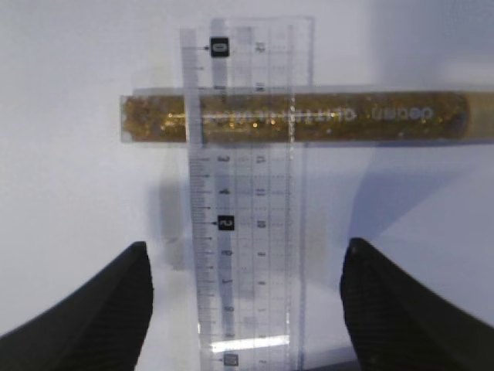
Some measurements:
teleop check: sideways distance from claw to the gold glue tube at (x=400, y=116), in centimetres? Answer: 4.3 right
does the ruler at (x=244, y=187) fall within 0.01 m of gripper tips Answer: no
